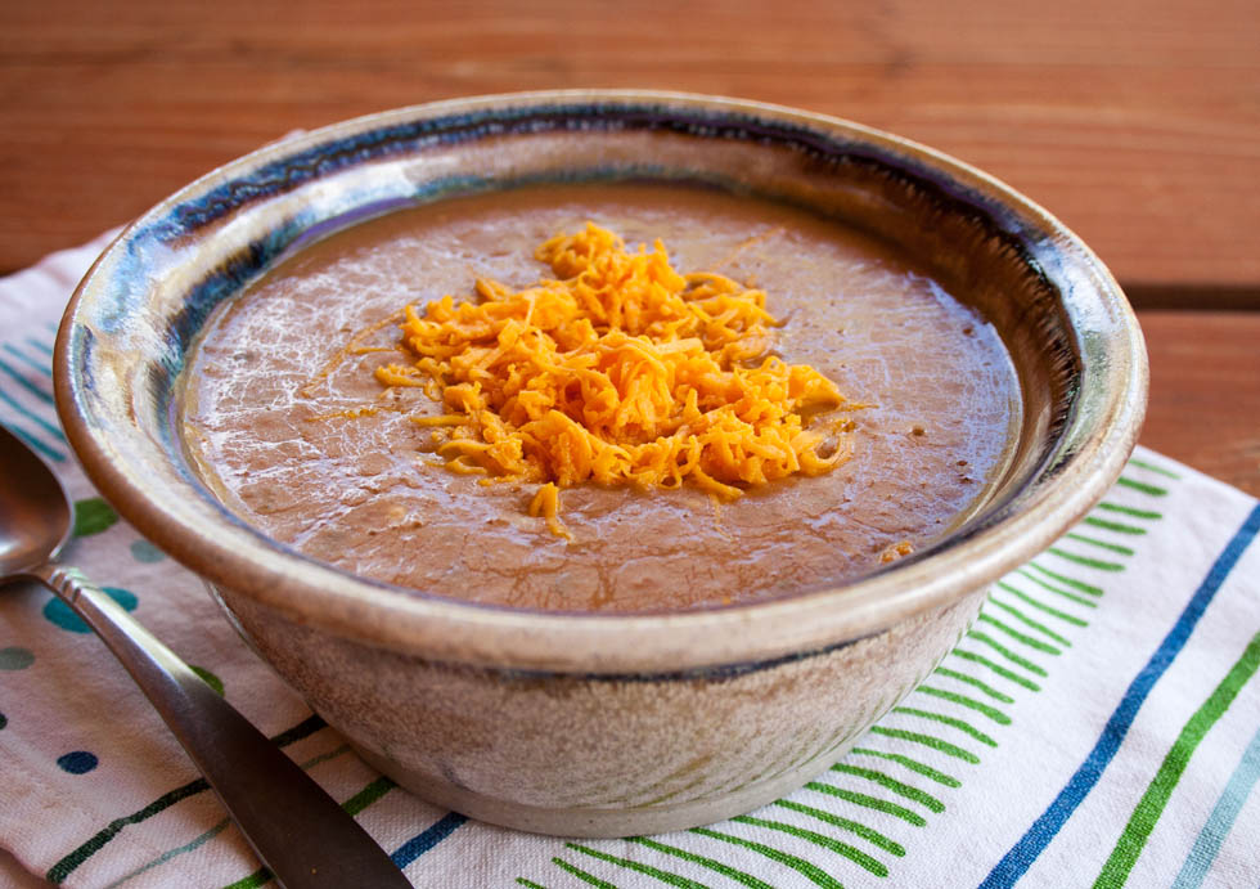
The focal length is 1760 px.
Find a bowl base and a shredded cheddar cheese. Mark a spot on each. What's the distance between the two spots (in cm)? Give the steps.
Bowl base: pixel (602, 815), depth: about 27.9 cm
Shredded cheddar cheese: pixel (619, 381), depth: about 29.8 cm
Gap across the image: about 6.9 cm
Depth gap = 29.8 - 27.9 = 1.9 cm
Total distance = sqrt(gap across the image^2 + depth gap^2) = sqrt(6.9^2 + 1.9^2) = 7.2 cm
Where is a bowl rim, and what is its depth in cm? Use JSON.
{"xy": [625, 631], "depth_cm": 23.2}
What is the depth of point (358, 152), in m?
0.376
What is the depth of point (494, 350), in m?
0.314
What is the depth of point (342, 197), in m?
0.373
